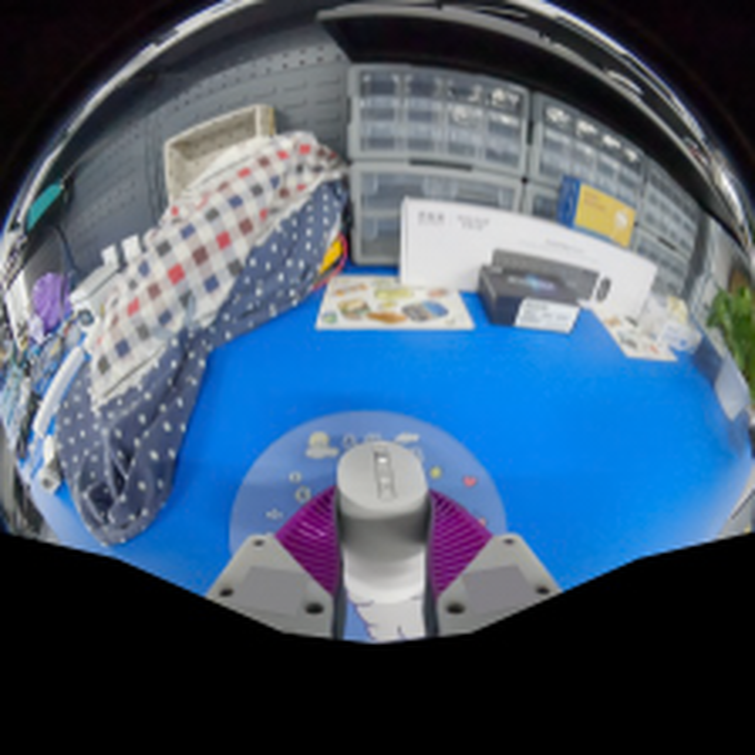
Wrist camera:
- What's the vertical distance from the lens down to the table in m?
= 0.223
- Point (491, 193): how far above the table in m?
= 0.161
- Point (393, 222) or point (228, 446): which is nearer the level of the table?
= point (228, 446)
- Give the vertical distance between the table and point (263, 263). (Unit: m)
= 0.083
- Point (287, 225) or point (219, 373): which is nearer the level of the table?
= point (219, 373)
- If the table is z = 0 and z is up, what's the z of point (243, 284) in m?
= 0.068
